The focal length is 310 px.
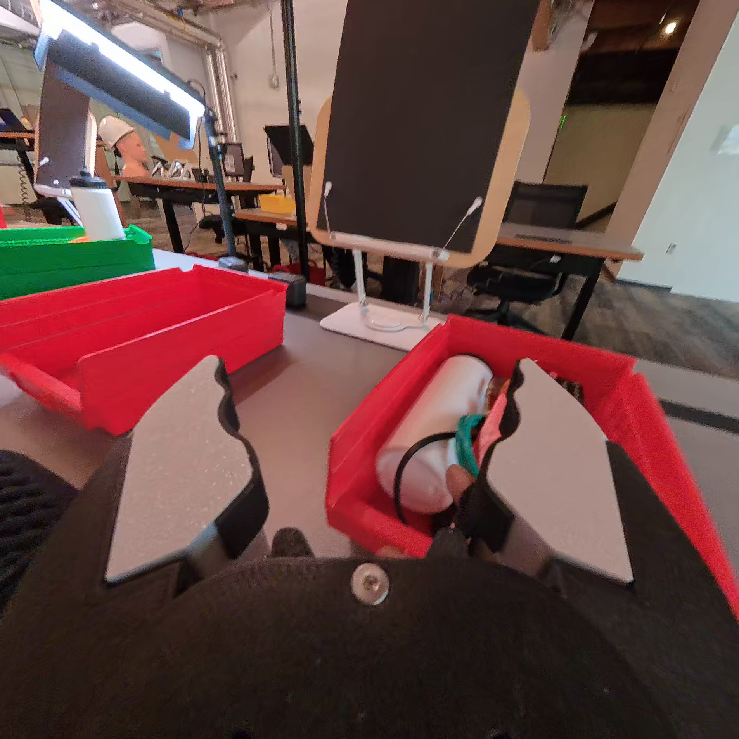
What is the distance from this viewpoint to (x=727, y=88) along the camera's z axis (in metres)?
2.841

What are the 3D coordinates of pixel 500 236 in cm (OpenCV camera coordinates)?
(63.3, -64.8, 150.8)

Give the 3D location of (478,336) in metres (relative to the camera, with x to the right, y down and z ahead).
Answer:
(0.143, -0.044, 0.409)

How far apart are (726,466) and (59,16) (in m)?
1.238

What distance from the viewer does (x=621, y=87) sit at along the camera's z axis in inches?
184.09

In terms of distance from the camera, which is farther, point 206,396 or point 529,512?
point 206,396

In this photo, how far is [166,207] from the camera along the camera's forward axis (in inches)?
111.50

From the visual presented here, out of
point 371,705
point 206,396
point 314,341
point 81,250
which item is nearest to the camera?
point 371,705

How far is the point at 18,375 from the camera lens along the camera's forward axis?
332 mm

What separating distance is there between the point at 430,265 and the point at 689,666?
543 mm

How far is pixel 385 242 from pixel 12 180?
6.372m

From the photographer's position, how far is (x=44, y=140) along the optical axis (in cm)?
95.2

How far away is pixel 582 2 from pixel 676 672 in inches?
302.65

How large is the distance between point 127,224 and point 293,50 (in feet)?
13.526

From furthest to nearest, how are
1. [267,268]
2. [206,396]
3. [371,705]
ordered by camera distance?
[267,268] > [206,396] > [371,705]

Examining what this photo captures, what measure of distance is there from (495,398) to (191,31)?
20.827ft

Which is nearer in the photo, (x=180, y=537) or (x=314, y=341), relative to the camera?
(x=180, y=537)

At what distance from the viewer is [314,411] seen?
390 millimetres

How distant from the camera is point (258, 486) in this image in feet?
0.233

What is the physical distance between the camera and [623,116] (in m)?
4.685

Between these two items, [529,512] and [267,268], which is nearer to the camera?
[529,512]

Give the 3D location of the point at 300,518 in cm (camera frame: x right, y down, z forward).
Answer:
(-6.0, 12.7, 26.9)

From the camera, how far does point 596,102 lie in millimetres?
4876
